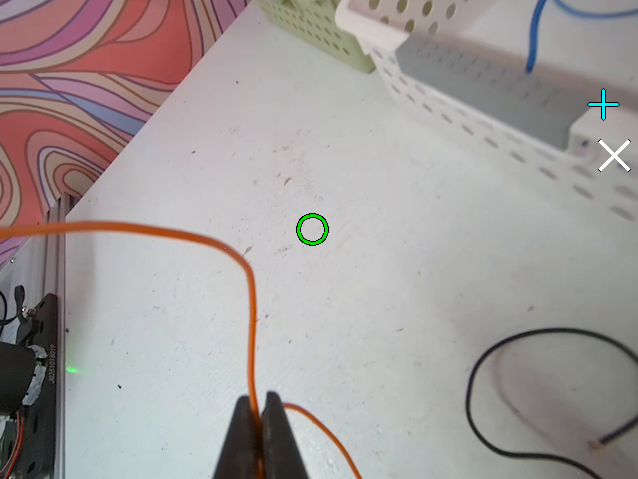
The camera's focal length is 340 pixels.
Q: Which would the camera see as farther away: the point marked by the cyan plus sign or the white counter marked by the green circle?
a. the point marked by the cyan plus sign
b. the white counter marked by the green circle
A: b
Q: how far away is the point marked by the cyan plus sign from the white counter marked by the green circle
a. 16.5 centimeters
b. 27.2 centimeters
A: a
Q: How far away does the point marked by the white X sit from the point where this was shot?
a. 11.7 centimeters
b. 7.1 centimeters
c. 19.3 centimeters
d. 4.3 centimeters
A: a
